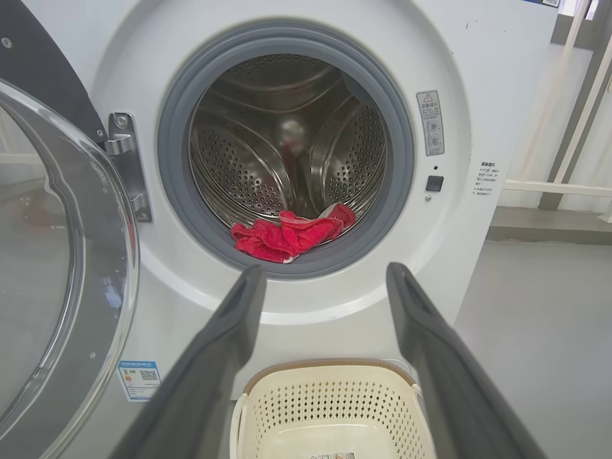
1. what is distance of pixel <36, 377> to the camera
Around 28.3 centimetres.
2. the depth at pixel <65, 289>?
Around 31.5 centimetres.
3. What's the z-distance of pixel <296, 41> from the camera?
Around 33.5 centimetres.
